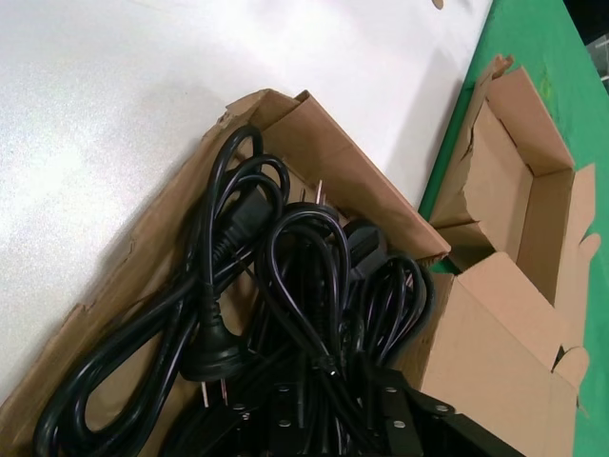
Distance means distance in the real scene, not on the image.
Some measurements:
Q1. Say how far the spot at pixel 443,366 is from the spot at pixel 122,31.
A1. 12.5 inches

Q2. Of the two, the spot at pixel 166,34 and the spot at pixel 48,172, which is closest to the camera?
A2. the spot at pixel 48,172

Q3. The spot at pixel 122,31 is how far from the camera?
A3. 8.7 inches

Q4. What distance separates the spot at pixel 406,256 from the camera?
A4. 10.6 inches

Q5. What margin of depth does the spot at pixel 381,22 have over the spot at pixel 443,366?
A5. 3.9 inches

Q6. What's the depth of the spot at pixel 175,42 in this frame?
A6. 9.5 inches

